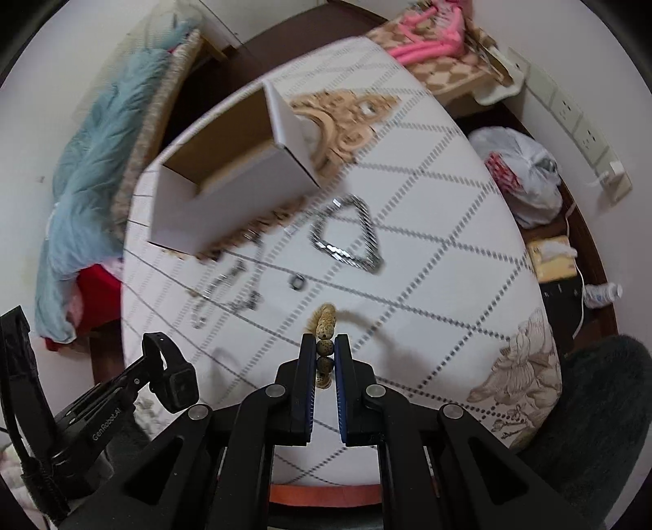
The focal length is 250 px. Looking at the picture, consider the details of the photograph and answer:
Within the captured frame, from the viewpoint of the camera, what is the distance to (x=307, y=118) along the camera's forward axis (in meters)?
0.26

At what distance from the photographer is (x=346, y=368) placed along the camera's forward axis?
89 millimetres

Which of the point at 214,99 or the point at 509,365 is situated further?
the point at 214,99

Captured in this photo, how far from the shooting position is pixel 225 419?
63 millimetres

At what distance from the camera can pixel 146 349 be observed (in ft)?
0.58

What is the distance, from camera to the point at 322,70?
273 millimetres

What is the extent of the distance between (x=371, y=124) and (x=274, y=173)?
11.9 centimetres

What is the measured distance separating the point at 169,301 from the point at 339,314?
240 millimetres

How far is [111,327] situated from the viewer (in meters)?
1.07

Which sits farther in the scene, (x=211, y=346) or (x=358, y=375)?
(x=211, y=346)

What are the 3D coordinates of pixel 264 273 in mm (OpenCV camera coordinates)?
(-57, -4, 237)

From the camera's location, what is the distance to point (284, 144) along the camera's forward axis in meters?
0.17

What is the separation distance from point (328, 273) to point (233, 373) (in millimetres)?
139

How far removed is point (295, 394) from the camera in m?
0.08

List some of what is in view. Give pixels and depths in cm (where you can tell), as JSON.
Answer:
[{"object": "wooden bead bracelet", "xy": [326, 322]}, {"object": "watch", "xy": [179, 383], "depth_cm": 16.5}, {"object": "plastic bag", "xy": [526, 175], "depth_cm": 37.0}]

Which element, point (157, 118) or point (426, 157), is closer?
point (426, 157)

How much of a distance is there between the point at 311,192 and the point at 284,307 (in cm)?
11.2

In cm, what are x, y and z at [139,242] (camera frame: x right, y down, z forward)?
(-33.8, -6.5, 36.6)
